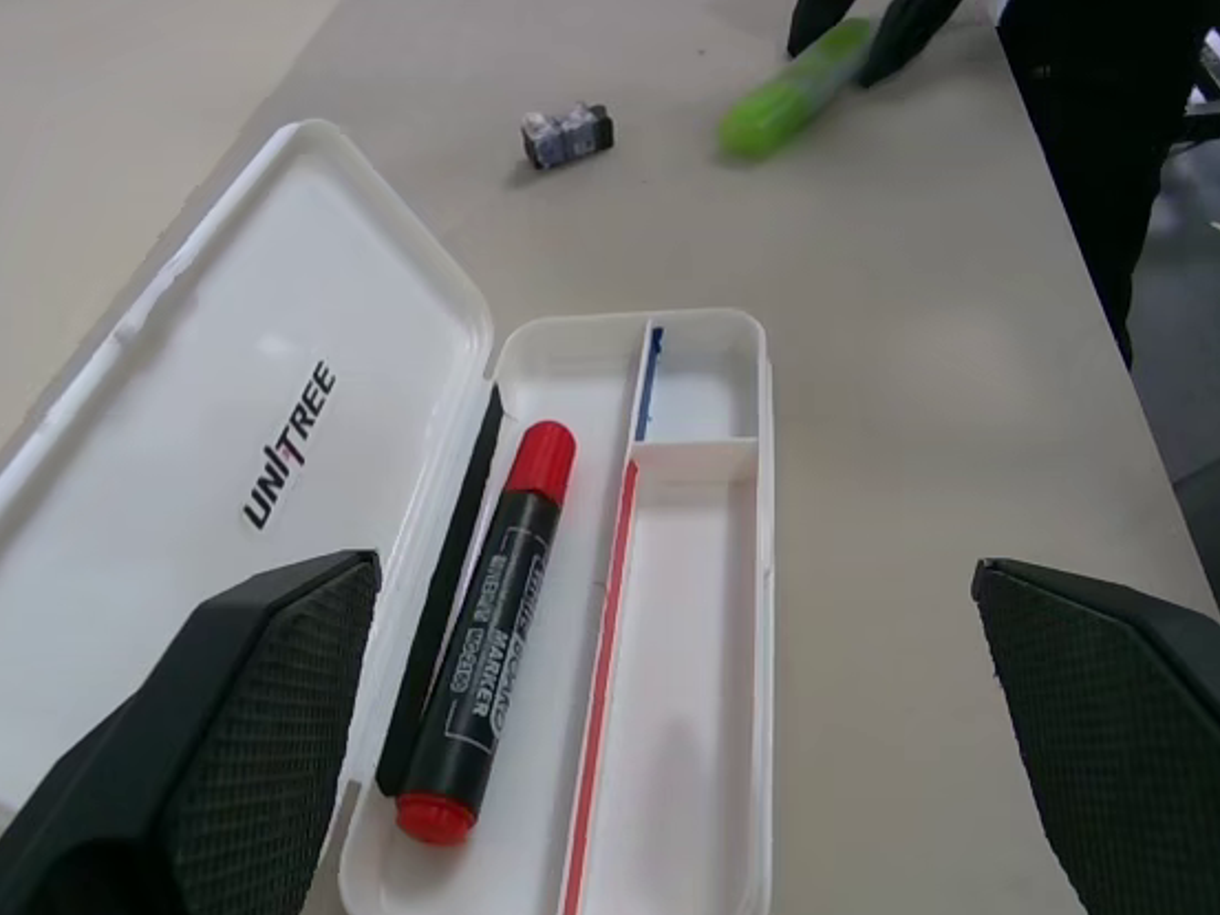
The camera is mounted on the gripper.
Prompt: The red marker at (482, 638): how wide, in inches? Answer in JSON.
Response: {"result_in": 0.7}

